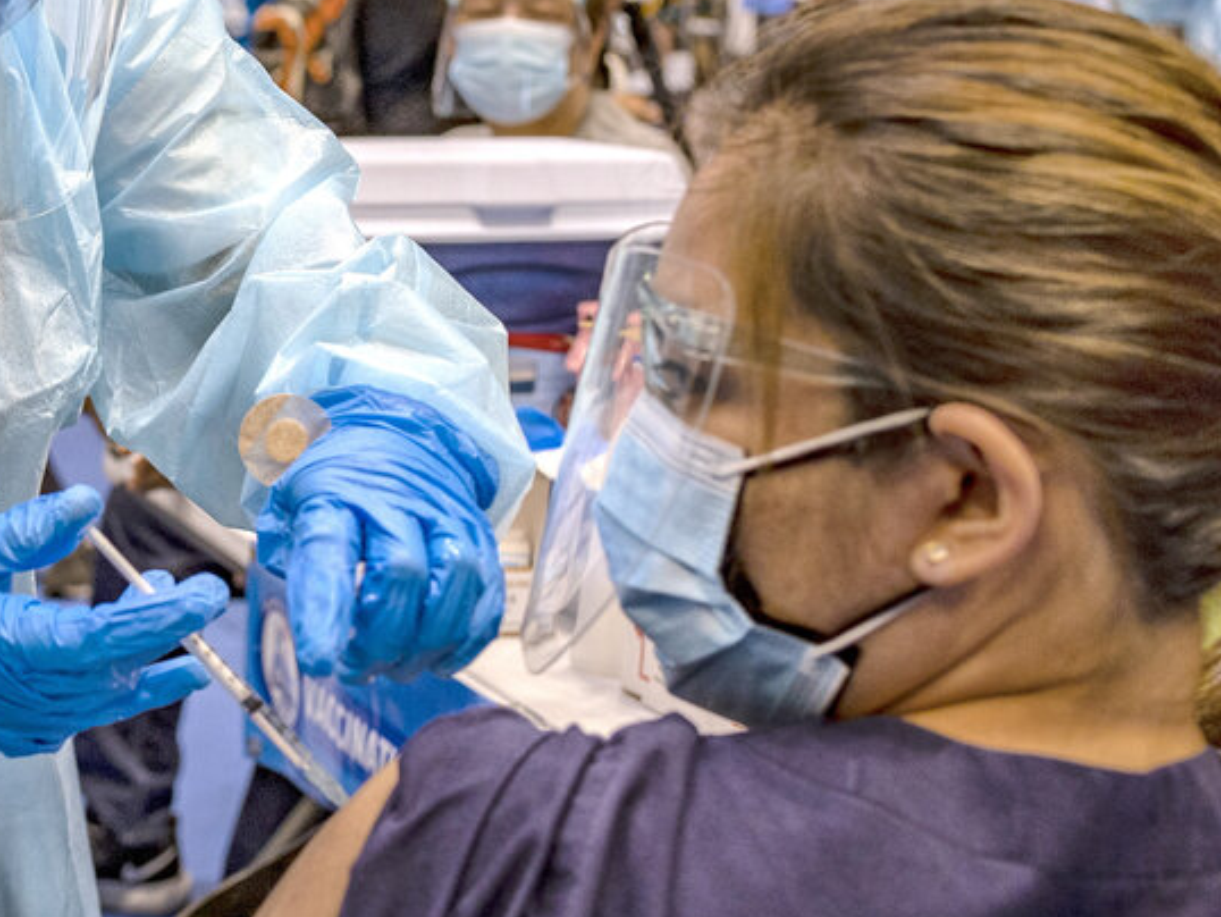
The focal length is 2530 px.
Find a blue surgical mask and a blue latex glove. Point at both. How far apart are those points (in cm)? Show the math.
Blue surgical mask: pixel (693, 559), depth ≈ 85.1 cm
Blue latex glove: pixel (19, 636), depth ≈ 82.5 cm
Offset across the image ≈ 22.5 cm
Depth offset = 85.1 − 82.5 = 2.6 cm
Straight-line distance = √(offset across the image² + depth offset²) = √(22.5² + 2.6²) = 22.6 cm
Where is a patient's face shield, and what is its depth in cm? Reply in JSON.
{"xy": [677, 375], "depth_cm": 85.6}
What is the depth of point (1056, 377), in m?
0.753
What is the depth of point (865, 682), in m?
0.816
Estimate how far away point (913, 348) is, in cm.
77.5
